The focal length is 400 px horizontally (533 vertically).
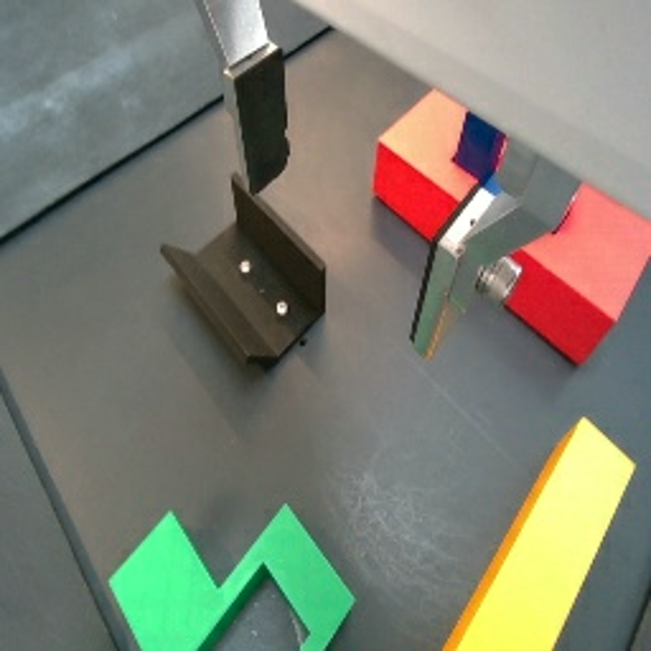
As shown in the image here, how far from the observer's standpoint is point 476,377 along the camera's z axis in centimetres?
33.1

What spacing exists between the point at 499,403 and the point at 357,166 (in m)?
0.24

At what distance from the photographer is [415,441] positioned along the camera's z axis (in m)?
0.31

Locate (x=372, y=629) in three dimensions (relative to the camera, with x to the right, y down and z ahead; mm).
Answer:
(35, 146, 252)

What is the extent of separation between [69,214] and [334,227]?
0.907ft

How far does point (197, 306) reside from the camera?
0.36 m

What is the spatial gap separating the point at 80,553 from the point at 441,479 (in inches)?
10.16

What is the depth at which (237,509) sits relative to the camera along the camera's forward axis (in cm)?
28.4

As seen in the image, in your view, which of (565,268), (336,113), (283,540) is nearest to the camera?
(283,540)

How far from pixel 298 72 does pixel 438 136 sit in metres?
0.23

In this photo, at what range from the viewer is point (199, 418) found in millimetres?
314

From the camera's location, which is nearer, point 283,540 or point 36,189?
point 283,540

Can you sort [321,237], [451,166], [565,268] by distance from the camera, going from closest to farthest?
[565,268]
[451,166]
[321,237]

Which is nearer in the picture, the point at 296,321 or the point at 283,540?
the point at 283,540

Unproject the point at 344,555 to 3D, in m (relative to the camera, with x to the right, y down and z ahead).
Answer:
(0.018, 0.118, 0.271)

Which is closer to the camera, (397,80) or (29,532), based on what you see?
(29,532)

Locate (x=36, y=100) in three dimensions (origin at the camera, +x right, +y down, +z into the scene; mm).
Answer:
(-290, -174, 404)

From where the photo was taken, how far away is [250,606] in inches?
10.10

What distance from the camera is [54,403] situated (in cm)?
31.8

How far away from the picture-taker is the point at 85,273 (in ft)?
1.24

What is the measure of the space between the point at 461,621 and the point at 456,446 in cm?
9.3

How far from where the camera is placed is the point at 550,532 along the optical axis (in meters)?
0.24

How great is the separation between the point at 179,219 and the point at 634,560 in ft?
1.43
